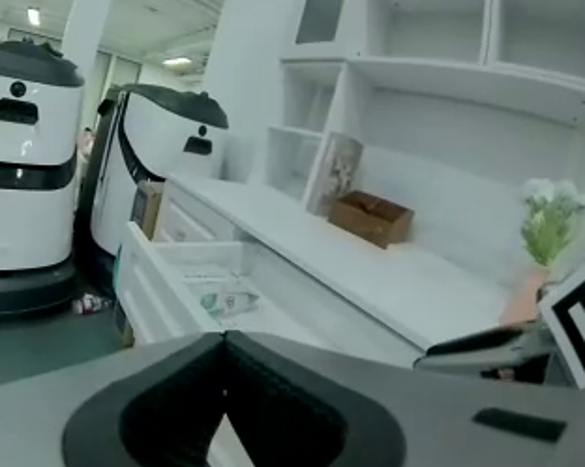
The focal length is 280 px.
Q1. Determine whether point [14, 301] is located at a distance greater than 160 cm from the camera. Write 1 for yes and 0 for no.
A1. 0

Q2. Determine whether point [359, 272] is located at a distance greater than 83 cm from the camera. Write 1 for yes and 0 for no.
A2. 0

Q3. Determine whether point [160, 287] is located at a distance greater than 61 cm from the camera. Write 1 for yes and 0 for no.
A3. 0

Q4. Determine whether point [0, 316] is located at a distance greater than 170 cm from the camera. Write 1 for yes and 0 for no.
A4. 0

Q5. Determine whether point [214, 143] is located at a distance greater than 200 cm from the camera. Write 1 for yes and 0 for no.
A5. 0

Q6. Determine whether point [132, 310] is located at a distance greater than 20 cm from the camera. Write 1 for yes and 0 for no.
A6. 1

